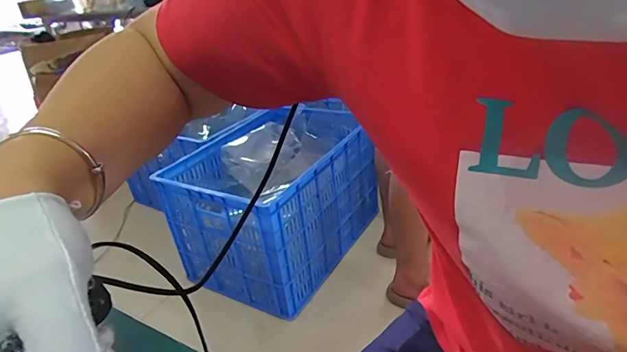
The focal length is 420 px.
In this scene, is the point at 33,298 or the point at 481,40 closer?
the point at 33,298

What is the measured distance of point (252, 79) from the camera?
1.044ft

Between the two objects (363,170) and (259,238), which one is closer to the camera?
(259,238)

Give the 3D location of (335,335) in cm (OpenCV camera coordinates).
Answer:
(6.6, 48.8, 128.5)

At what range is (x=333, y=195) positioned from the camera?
4.196 ft

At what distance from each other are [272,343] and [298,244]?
310 millimetres

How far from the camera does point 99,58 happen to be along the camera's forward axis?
0.321m

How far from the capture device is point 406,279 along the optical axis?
3.840 ft

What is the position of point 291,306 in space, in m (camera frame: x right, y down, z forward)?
(-0.063, 0.369, 1.186)

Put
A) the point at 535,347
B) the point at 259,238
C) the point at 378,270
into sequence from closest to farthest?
1. the point at 535,347
2. the point at 259,238
3. the point at 378,270

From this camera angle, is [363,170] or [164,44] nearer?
[164,44]

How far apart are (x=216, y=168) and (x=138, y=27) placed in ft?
3.443

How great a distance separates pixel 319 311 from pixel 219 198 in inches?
18.90

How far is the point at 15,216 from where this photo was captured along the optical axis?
178mm

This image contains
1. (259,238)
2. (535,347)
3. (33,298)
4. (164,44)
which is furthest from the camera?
(259,238)

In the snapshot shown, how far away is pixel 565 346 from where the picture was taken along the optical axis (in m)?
0.237

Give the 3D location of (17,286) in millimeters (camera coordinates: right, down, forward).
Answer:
(-108, 40, 153)

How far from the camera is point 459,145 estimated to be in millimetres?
218

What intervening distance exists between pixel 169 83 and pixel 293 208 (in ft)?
2.609

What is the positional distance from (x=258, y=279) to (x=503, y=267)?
1040mm

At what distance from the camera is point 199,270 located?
1.372 m

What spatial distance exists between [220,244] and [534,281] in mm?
1127

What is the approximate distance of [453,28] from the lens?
0.701 feet
